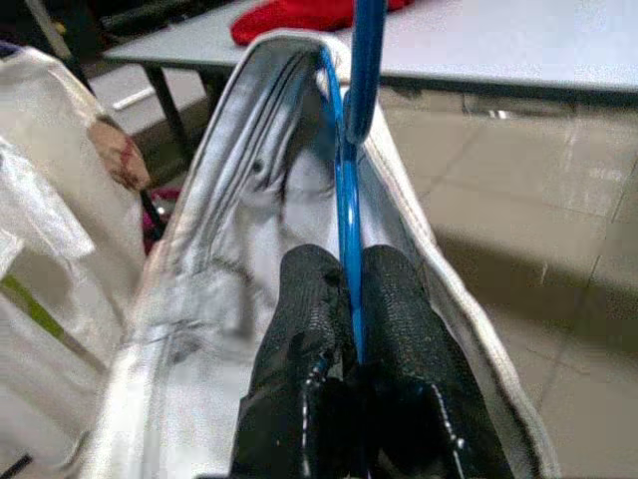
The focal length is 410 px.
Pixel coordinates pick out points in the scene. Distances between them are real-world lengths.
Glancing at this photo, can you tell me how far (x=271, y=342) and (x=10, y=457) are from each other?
1189 millimetres

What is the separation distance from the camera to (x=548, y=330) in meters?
0.916

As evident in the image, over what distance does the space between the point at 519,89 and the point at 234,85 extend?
11.49 inches

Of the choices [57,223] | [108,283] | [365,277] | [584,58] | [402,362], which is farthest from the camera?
[108,283]

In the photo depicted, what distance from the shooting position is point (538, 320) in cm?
93.5

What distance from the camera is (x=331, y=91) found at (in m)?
0.123

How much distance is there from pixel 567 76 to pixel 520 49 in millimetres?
87

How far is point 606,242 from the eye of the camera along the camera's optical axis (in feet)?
3.506

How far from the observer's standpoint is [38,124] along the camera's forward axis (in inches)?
23.69

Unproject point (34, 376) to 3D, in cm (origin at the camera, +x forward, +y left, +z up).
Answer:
(73.1, 52.4, -25.5)

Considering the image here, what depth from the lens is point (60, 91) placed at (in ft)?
2.063

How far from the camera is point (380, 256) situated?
8.6cm

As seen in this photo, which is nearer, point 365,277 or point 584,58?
point 365,277

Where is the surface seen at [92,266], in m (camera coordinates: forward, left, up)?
(0.757, 0.434, -0.057)

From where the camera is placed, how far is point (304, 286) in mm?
75

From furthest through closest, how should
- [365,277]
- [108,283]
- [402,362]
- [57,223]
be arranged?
[108,283] → [57,223] → [365,277] → [402,362]

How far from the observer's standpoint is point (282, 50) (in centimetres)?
15.5

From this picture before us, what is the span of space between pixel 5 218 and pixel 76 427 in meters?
0.554

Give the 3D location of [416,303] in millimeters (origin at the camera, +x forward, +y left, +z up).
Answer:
(71, -17, -12)

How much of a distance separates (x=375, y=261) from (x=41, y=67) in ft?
2.392

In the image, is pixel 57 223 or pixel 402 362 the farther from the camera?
pixel 57 223

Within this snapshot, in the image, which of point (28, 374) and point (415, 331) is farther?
point (28, 374)
